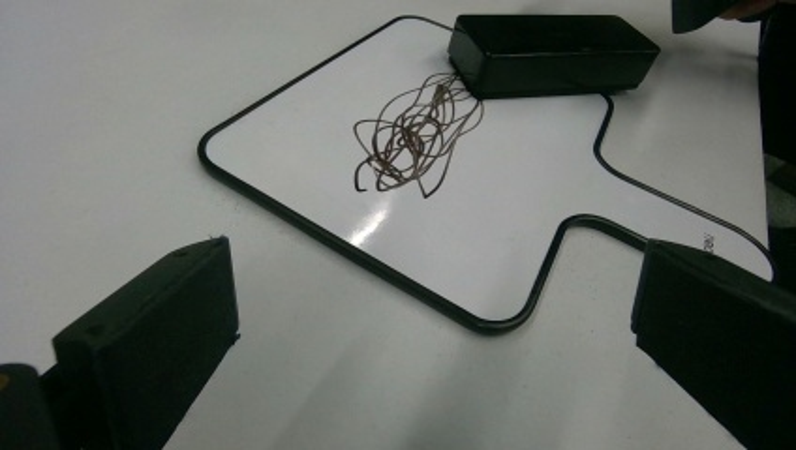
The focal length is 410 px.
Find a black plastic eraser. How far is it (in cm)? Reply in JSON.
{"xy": [520, 55], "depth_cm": 22.4}
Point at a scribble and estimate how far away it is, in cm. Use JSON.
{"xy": [408, 139], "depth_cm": 20.9}
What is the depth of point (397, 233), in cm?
17.0
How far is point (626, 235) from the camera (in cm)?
18.6
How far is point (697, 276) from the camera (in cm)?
7.1
